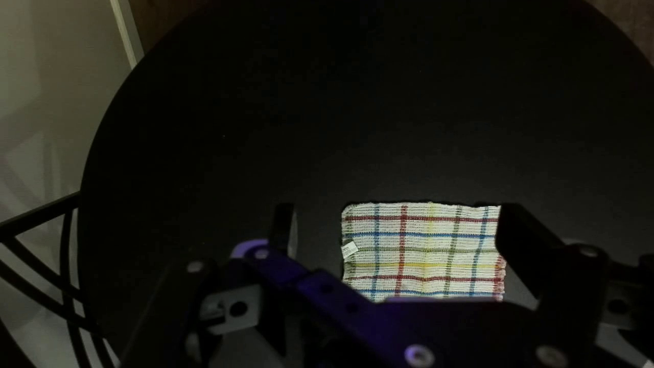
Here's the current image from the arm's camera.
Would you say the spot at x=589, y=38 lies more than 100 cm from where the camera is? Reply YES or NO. NO.
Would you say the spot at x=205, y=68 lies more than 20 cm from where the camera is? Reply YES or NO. YES.
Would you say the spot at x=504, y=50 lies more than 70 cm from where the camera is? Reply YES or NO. NO.
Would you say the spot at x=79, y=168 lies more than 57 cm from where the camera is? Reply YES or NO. YES.
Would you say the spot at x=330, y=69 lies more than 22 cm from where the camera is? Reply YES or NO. YES.
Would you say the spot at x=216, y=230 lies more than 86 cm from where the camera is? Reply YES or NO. NO.
